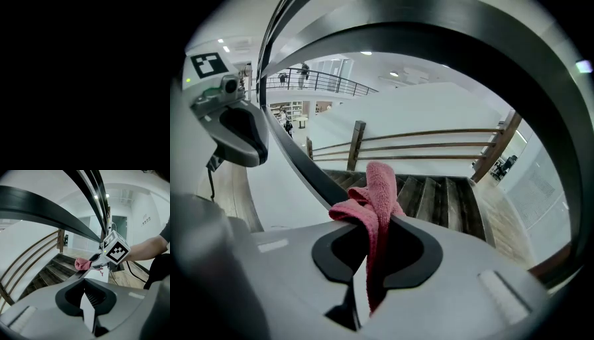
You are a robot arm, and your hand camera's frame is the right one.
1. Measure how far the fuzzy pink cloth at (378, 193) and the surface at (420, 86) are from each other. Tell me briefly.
About 1.420 meters, straight-line.
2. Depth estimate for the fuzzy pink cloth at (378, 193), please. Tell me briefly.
Roughly 0.097 meters from the viewpoint.
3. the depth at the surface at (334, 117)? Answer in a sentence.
I'd estimate 1.870 meters.
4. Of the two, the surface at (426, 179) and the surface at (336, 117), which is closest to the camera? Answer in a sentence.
That would be the surface at (426, 179).
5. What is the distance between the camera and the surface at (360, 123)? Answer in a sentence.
Its depth is about 1.525 meters.
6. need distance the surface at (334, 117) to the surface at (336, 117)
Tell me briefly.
Somewhere around 0.071 meters.
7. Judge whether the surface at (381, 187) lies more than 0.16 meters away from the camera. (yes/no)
No
